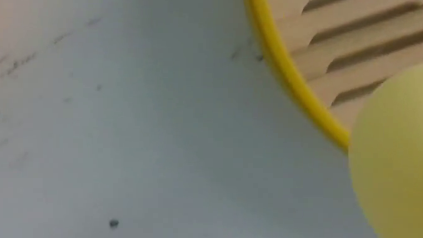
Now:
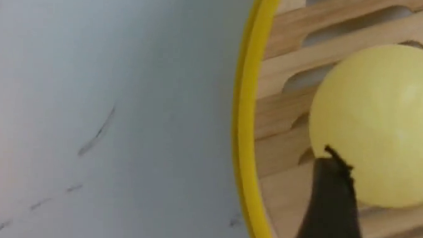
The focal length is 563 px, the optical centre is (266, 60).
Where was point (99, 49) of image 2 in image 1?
out of view
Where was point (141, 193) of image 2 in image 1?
[151, 29]
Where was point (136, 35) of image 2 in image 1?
out of view
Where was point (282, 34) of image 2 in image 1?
out of view
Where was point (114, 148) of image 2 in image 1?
out of view
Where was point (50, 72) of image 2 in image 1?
out of view
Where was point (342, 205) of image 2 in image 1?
on the gripper
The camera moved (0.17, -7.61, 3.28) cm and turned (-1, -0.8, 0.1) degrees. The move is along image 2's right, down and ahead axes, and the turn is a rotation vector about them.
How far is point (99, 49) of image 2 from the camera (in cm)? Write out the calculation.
Match in image 1: out of view, so can't triangulate
Depth: about 23.5 cm
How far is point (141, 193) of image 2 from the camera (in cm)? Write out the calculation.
Match in image 1: (151, 29)
Lens distortion: small
Corrected for the turn = (151, 29) rotated by (1, 0.8, -0.1) degrees = (159, 19)
Disparity in y = 19 - 193 = -174 px
Pixels from centre = 19 - 60 = -41 px
Depth = (focal length * move down - pixels from centre * move ahead) / disparity = (563 * (-7.61) - (-41) * 3.28) / (-174) = (-4284.43 - (-134.48)) / (-174) = -4149.95 / (-174) = 23.9 cm
